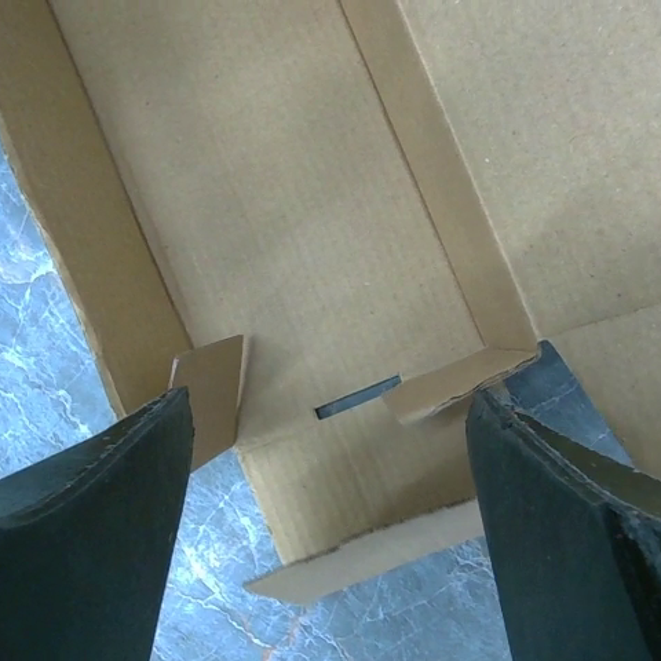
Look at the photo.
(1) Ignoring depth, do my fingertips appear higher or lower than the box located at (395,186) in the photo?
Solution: lower
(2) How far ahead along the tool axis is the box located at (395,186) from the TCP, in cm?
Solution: 7.5 cm
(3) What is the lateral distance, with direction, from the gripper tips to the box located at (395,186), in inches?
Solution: 0.8 in to the right
